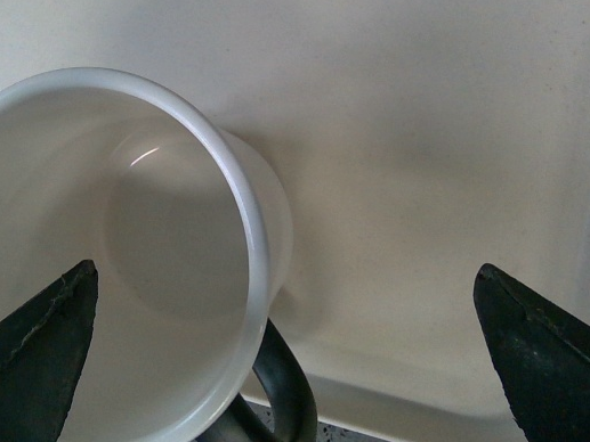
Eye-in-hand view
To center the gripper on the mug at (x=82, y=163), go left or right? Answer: Left
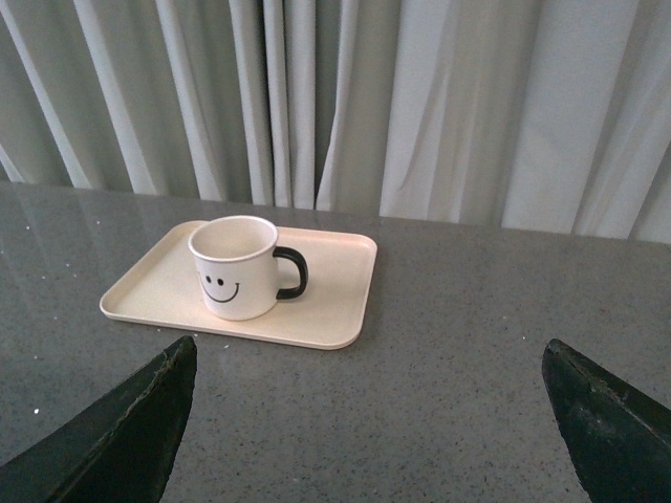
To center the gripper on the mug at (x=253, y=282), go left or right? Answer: Left
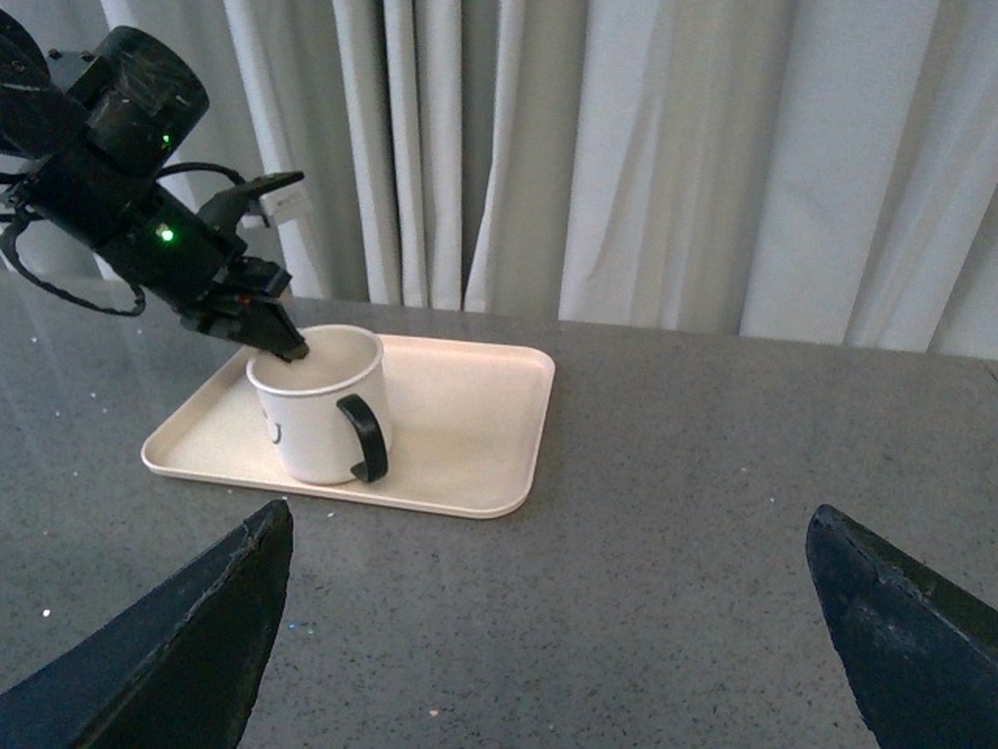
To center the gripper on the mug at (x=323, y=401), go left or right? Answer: Left
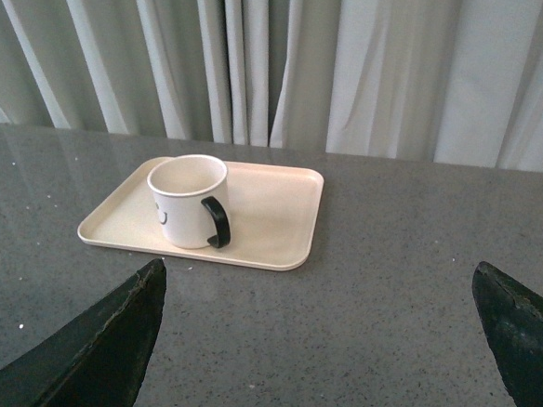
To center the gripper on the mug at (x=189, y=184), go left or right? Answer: Left
